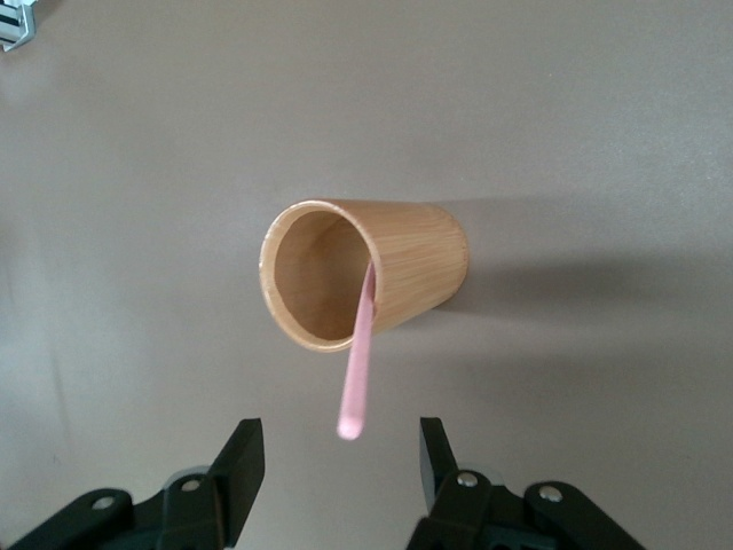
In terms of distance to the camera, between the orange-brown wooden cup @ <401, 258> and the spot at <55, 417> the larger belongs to the spot at <55, 417>.
